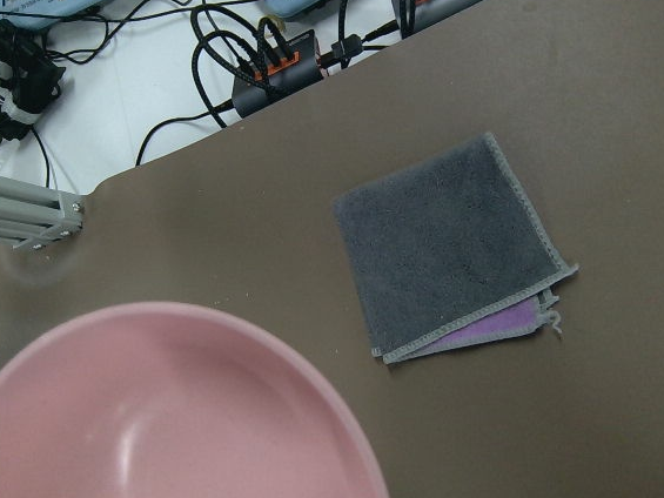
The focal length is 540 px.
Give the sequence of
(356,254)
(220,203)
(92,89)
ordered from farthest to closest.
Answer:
(92,89), (220,203), (356,254)

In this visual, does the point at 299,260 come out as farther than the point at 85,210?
No

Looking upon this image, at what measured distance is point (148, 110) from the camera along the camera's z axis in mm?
615

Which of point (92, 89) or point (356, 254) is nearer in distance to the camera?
point (356, 254)

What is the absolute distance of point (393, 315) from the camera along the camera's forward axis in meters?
0.36

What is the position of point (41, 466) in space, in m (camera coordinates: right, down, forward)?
(-0.098, 0.073, 0.185)

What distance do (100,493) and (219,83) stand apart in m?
0.47

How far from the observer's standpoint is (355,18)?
0.52m

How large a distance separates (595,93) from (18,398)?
13.59 inches

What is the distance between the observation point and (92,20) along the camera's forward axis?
2.171 ft

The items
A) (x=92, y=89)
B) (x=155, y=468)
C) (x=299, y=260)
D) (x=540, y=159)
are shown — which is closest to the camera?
(x=155, y=468)

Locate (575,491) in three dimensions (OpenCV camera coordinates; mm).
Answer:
(144, 143, 319)

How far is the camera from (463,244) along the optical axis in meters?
0.35

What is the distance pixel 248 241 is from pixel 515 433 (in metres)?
0.23

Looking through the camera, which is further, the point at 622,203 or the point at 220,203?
the point at 220,203

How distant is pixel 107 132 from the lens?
636mm

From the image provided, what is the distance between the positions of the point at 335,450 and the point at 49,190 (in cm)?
39.0

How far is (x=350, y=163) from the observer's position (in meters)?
0.40

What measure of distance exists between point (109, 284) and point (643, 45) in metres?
0.44

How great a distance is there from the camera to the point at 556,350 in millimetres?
331

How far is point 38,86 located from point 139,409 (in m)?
0.59

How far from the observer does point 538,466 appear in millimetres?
328

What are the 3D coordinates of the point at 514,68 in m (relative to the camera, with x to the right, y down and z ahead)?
(0.122, -0.120, 0.359)
